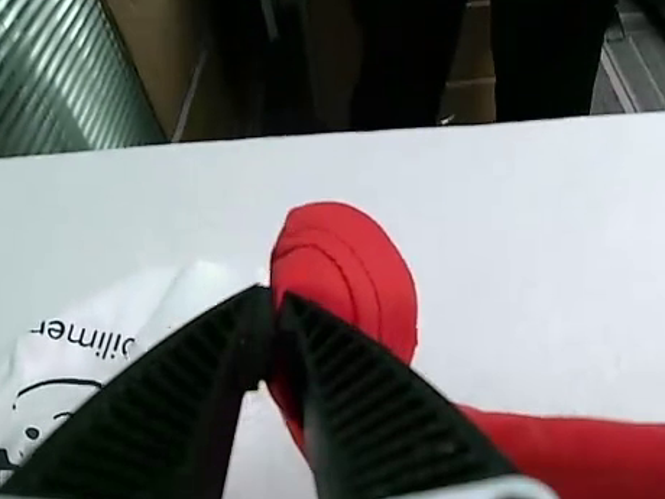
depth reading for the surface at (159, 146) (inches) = 25.0
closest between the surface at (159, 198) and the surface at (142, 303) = surface at (142, 303)
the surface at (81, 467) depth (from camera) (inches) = 3.4
